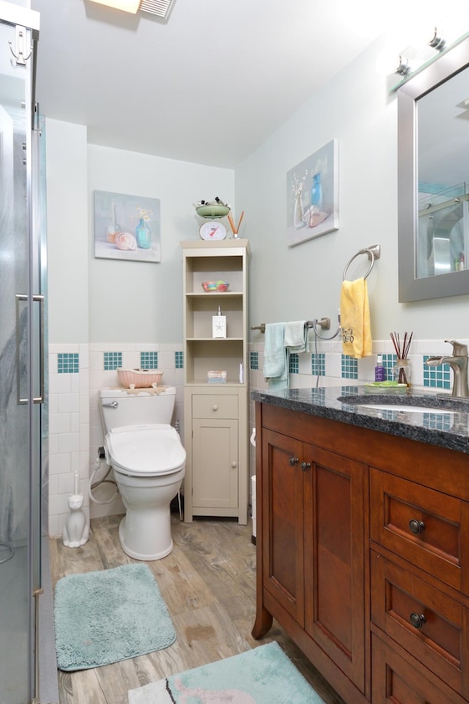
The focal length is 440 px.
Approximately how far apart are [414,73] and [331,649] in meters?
1.93

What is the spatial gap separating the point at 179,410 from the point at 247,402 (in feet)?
1.73

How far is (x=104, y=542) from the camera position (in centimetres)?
243

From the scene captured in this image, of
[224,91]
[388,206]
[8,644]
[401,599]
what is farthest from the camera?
[224,91]

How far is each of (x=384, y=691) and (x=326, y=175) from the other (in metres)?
2.00

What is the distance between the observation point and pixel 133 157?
2913 mm

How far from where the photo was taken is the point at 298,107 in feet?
7.82

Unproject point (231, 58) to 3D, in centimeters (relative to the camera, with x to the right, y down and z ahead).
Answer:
(-2, -134, 199)

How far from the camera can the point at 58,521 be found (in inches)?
99.4

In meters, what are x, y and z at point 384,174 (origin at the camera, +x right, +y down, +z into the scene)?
(0.62, -0.73, 1.80)

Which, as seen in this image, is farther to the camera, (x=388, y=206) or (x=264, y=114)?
(x=264, y=114)

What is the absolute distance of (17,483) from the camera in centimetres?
138

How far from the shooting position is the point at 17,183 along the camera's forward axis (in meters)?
1.31

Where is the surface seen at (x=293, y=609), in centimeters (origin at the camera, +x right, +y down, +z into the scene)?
(19, 82, 138)

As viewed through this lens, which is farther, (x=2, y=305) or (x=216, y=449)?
(x=216, y=449)

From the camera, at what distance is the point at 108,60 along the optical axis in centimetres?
199

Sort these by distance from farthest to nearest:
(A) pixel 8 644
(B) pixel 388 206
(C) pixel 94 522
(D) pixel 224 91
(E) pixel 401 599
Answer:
(C) pixel 94 522 > (D) pixel 224 91 > (B) pixel 388 206 > (A) pixel 8 644 > (E) pixel 401 599

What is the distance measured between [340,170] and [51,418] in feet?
6.75

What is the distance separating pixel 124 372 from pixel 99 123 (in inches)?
58.0

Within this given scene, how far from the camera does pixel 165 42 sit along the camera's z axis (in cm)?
188

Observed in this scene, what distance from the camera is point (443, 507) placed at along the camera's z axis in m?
0.84

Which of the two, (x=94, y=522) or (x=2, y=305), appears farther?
(x=94, y=522)

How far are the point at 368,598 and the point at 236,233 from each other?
7.51ft
